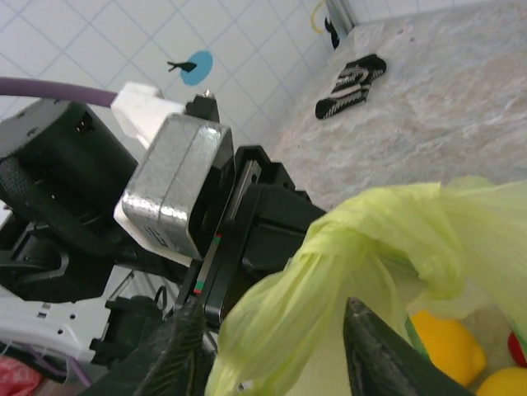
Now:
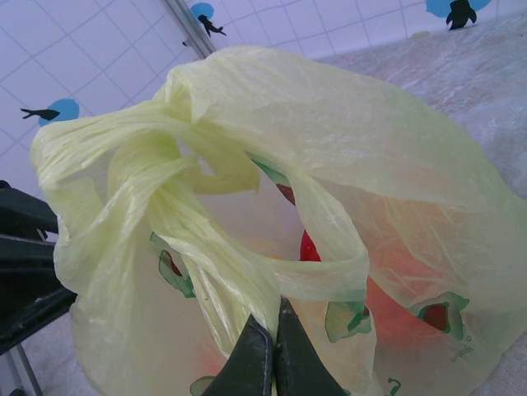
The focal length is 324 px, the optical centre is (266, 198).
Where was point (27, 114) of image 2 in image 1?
[172, 67]
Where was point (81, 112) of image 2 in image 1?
[215, 65]
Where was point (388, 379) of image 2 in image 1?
out of view
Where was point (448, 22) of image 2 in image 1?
out of view
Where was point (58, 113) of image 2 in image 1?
[195, 65]
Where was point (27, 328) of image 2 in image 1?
moved
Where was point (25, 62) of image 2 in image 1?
[171, 15]
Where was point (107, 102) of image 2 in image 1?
[236, 53]
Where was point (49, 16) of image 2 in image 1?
out of view
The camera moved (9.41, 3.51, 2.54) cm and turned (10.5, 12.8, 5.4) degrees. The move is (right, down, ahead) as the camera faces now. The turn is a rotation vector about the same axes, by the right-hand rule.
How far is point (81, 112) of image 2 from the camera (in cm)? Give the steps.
Same point in image 1: (215, 65)
Lens distortion: small
With the camera's turn undone = (215, 65) rotated by (-10.5, -12.8, -5.4) degrees = (132, 133)
Parallax in x = 132 − 81 = 51 px
Pixels from centre = 132 − 266 = -134 px
Depth = (focal length × move right − pixels from centre × move ahead) / parallax = (324 × 9.41 − (-134) × 2.54) / 51 = (3048.84 − (-340.36)) / 51 = 3389.2 / 51 = 66.5 cm
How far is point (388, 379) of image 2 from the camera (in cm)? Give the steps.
Same point in image 1: out of view, so can't triangulate
Depth by eye ≈ 23.5 cm
